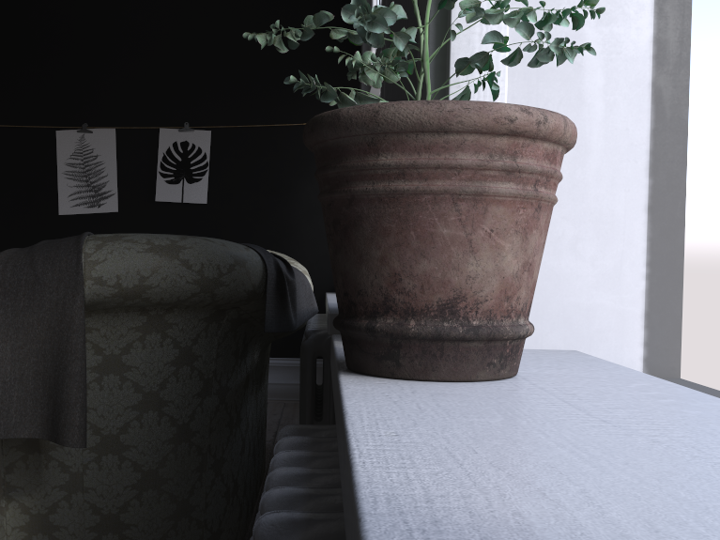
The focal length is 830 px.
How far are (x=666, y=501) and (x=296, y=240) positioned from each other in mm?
6003

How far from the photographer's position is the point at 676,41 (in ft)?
5.09

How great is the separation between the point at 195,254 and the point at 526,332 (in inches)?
55.0

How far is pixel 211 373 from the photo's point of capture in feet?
8.69

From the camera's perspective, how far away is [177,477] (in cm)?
253

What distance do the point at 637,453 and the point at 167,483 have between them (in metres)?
2.05

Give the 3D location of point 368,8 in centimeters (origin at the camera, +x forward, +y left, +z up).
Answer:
(100, -1, 31)

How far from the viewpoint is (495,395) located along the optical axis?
0.96 m

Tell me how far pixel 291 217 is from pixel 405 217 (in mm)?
5502

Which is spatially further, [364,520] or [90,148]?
[90,148]

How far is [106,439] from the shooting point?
2398 mm

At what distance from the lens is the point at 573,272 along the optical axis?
5.07 feet

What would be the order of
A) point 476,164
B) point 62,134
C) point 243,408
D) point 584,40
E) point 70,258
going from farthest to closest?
1. point 62,134
2. point 243,408
3. point 70,258
4. point 584,40
5. point 476,164

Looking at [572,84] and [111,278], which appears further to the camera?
[111,278]

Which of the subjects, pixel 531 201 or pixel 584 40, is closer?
pixel 531 201

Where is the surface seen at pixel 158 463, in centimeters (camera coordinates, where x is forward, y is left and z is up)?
(247, 61, -58)

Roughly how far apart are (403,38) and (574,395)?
492 mm

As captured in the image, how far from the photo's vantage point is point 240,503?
3.02 meters

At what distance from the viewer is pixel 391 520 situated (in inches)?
18.6

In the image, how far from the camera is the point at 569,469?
61 centimetres

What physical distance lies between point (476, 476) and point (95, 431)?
2025 millimetres

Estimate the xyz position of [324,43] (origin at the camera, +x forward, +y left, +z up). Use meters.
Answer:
(6.49, 0.28, 1.76)

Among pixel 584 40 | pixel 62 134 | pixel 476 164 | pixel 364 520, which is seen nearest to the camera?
pixel 364 520
